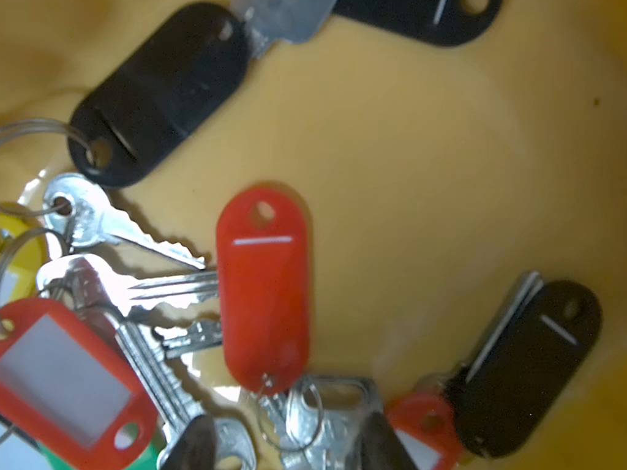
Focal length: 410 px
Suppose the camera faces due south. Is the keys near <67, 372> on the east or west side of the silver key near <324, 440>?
East.
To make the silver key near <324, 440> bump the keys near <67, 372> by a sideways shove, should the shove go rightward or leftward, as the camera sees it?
Leftward.
